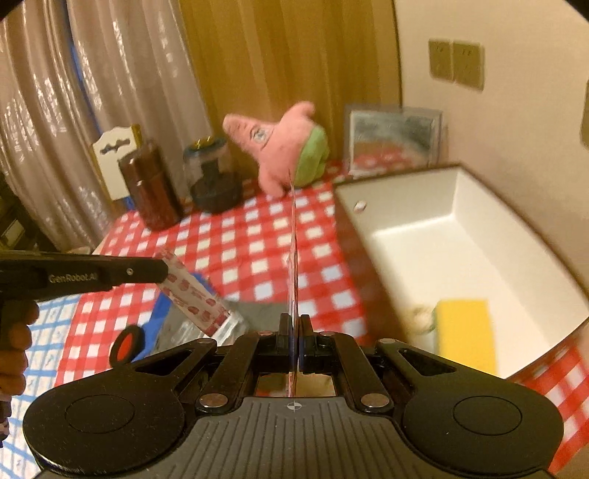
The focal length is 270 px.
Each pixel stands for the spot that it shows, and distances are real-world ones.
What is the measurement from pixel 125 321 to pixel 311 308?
328mm

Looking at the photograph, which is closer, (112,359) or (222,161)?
(112,359)

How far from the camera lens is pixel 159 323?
1.216 ft

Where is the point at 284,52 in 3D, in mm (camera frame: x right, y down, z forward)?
(-22, -466, 504)

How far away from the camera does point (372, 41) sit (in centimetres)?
50.4

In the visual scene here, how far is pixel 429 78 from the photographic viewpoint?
18.27 inches

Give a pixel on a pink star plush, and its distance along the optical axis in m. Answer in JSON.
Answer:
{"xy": [284, 144], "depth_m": 0.545}

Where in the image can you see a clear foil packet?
(195, 299)

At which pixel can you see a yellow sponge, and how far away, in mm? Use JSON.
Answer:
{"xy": [464, 332], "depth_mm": 260}

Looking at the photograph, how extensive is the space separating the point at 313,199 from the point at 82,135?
1.46 m

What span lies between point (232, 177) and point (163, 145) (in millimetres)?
1031

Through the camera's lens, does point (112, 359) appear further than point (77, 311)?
No

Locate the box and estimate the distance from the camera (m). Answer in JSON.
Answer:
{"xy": [460, 206], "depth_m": 0.431}

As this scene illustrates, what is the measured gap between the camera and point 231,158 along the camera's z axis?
1.869ft

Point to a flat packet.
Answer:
[293,240]

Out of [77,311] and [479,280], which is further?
[77,311]

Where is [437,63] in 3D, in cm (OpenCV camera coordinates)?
(29.9, -39.8, 40.9)

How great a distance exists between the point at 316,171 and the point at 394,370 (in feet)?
1.90

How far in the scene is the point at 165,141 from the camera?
4.325 ft

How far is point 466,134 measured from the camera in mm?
425

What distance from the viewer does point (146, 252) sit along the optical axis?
0.55 metres

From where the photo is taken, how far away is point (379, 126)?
1.730 ft
